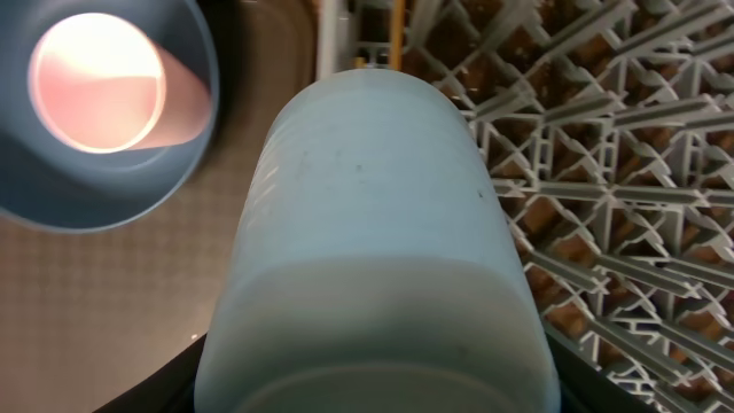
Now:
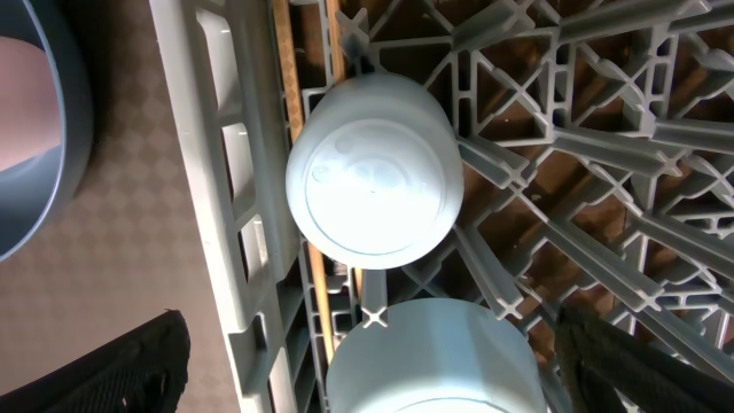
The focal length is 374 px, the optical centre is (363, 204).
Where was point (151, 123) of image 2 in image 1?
[250, 142]
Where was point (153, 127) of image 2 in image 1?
[250, 145]
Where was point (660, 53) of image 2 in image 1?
[608, 140]
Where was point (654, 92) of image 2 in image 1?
[605, 165]
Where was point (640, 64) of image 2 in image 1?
[595, 144]
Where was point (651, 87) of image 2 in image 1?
[604, 162]
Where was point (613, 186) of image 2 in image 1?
[578, 226]
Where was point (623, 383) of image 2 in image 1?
on the gripper
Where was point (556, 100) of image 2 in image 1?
[541, 162]
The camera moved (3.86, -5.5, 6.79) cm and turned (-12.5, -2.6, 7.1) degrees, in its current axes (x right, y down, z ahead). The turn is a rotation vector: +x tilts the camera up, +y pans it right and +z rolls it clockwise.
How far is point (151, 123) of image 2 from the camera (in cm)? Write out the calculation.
Same point in image 1: (250, 142)
Lens distortion: small
Without the rotation = (250, 142) rotated by (12.5, 2.6, -7.1) degrees = (250, 70)
Shift in x = 250 − 151 = 99 px
Pixels from centre = 250 − 363 = -113 px
Depth = (focal length × move right − pixels from centre × move ahead) / shift = (374 × 3.86 − (-113) × 6.79) / 99 = (1443.64 − (-767.27)) / 99 = 2210.91 / 99 = 22.3 cm
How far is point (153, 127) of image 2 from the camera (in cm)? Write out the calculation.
Same point in image 1: (250, 145)
Lens distortion: small
Without the rotation = (250, 145) rotated by (12.5, 2.6, -7.1) degrees = (251, 73)
Shift in x = 251 − 153 = 98 px
Pixels from centre = 251 − 363 = -112 px
Depth = (focal length × move right − pixels from centre × move ahead) / shift = (374 × 3.86 − (-112) × 6.79) / 98 = (1443.64 − (-760.48)) / 98 = 2204.12 / 98 = 22.5 cm
